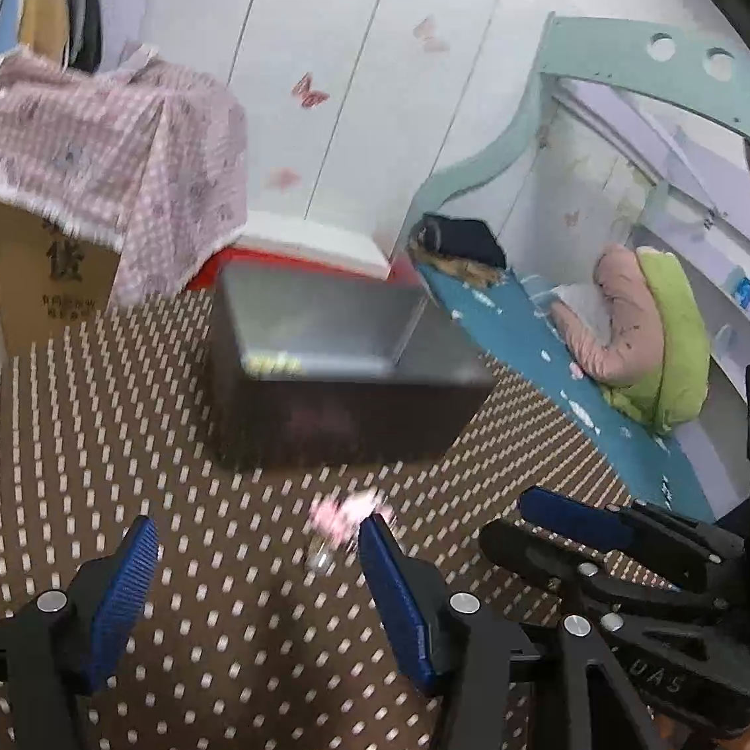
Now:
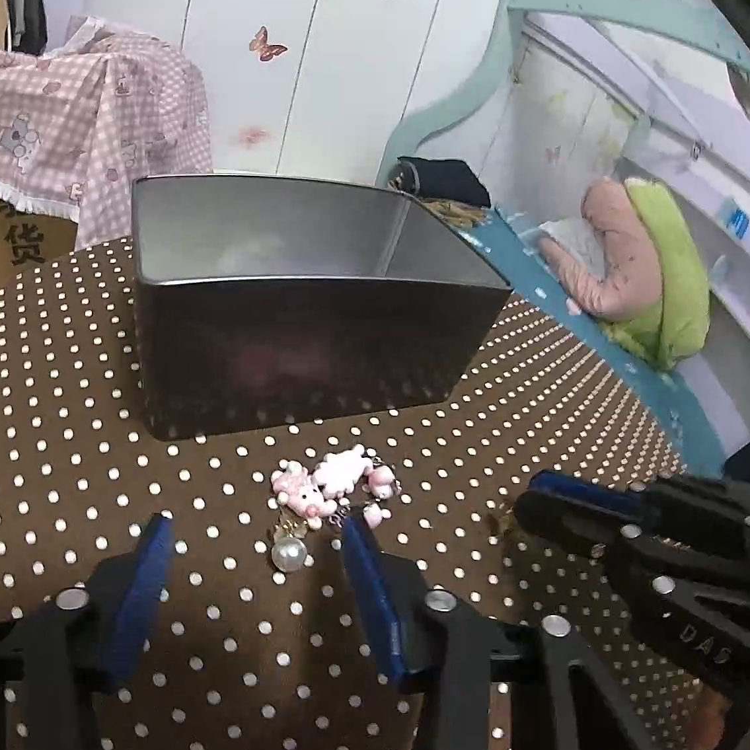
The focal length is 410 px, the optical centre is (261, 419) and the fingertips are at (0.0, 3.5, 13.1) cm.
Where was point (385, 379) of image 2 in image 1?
[395, 440]
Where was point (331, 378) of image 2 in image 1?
[355, 436]
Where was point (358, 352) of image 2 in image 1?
[376, 420]
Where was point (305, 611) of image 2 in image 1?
[323, 617]
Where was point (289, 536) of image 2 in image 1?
[317, 554]
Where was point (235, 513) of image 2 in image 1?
[279, 534]
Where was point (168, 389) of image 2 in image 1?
[238, 434]
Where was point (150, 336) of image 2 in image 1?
[232, 396]
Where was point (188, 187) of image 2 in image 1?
[255, 273]
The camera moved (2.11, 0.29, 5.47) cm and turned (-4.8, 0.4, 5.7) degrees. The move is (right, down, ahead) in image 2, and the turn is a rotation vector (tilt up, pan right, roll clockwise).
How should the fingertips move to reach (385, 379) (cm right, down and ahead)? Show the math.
In image 1: (395, 440)
Lens distortion: too large to triangulate
Depth ≈ 15.8 cm
Right of the camera ≈ 5.0 cm
Down from the camera ≈ -1.6 cm
From the fingertips = (right, down, depth) - fingertips = (5.0, -1.6, 15.8) - (0.0, 3.5, 13.1) = (5.0, -5.1, 2.7) cm
Is that point where the fingertips would close? no
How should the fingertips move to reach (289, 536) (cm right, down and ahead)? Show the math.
In image 1: (317, 554)
Lens distortion: too large to triangulate
Depth ≈ 12.6 cm
Right of the camera = (x - centre x) * depth / focal length = (289 - 261) * 12.6 / 410 = 0.9 cm
Down from the camera = (y - centre y) * depth / focal length = (536 - 419) * 12.6 / 410 = 3.6 cm
From the fingertips = (right, down, depth) - fingertips = (0.9, 3.6, 12.6) - (0.0, 3.5, 13.1) = (0.9, 0.1, -0.5) cm
Is that point where the fingertips would close? yes
